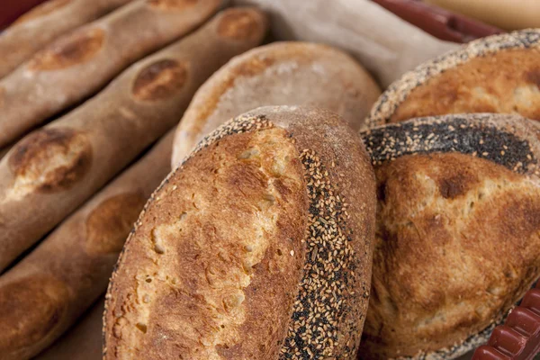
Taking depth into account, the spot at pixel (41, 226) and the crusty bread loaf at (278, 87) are 0.186 m apart.
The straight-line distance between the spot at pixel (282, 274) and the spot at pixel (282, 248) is 0.013 m.
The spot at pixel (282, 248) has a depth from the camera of 0.367 m.
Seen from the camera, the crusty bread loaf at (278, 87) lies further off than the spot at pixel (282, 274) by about 0.140 m.
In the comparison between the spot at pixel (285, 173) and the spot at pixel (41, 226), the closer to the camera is the spot at pixel (285, 173).
